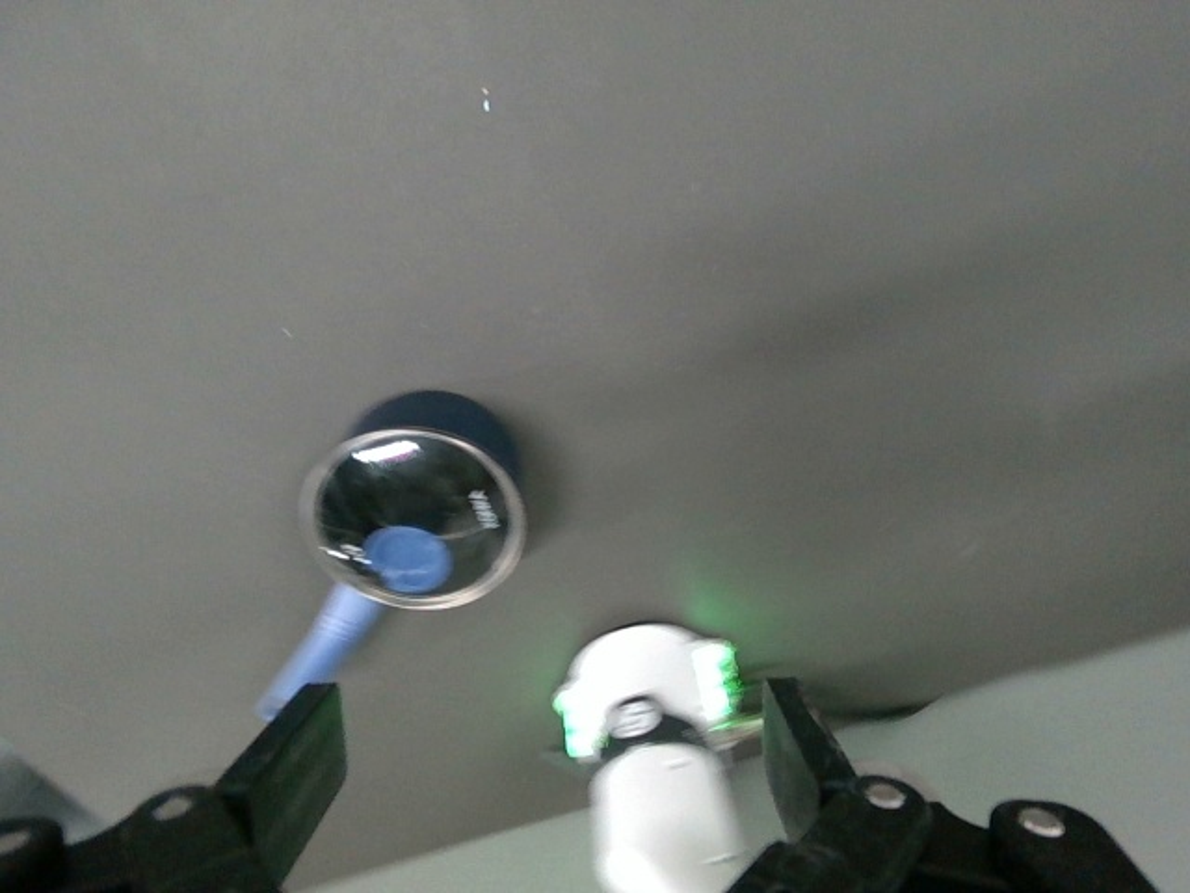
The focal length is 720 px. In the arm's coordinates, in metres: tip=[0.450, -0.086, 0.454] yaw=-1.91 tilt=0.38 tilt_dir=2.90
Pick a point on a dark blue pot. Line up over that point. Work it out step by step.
Dark blue pot: at (447, 419)
Going straight down, the gripper lands at: (562, 276)
Offset right in the image: about -0.098 m
Offset up in the image: about -0.102 m
Image right, in the arm's axes = (cos(yaw), sin(yaw)) = (cos(-1.91), sin(-1.91)) = (-0.333, -0.943)
Image up, in the arm's axes = (-sin(yaw), cos(yaw)) = (0.943, -0.333)
Move = offset right * image right + offset up * image up = -0.098 * (-0.333, -0.943) + (-0.102) * (0.943, -0.333) = (-0.064, 0.126) m
Goal = tip + move = (0.450, -0.086) + (-0.064, 0.126) = (0.386, 0.040) m
Length of the move = sqrt((-0.064)^2 + 0.126^2) = 0.141 m
Already lined up (within 0.02 m)? 0.141 >= 0.02, so no
